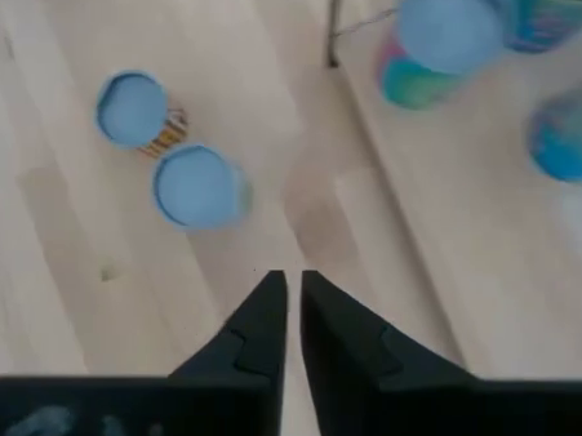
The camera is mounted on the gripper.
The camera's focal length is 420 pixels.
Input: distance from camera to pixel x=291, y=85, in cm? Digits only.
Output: 38.2
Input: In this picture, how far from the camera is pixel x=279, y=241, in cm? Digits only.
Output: 38.4
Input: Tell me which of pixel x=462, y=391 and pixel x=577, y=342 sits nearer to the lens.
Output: pixel x=462, y=391
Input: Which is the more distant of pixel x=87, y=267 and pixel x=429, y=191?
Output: pixel x=87, y=267
